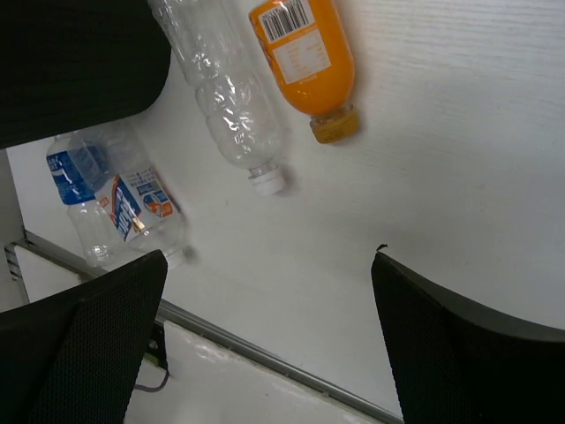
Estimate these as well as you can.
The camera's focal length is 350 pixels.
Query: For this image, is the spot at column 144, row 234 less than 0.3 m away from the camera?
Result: No
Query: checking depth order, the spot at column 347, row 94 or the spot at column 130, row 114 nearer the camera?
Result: The spot at column 347, row 94, it seems.
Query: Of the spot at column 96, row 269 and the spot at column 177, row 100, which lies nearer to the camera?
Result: That's the spot at column 177, row 100.
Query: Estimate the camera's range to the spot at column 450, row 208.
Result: 0.306 m or so.
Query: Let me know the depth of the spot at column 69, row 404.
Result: Estimated at 0.084 m.
